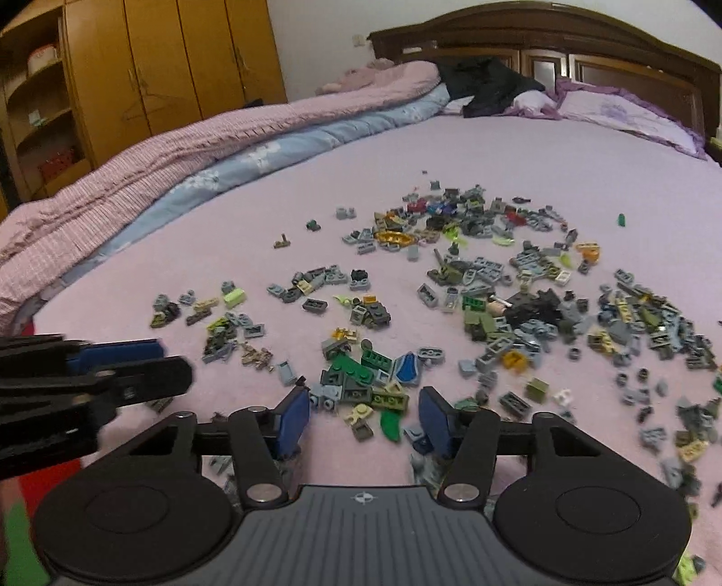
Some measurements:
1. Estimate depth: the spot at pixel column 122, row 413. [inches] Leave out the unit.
7.1
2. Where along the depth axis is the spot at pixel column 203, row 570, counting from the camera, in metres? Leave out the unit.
0.035
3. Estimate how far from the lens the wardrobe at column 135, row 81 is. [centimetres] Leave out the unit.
134.7
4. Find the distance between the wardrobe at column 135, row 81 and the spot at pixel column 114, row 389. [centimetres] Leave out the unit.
236.7
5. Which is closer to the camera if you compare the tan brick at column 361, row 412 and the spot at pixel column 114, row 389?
spot at pixel column 114, row 389
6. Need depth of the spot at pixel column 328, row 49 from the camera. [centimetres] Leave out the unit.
189.9
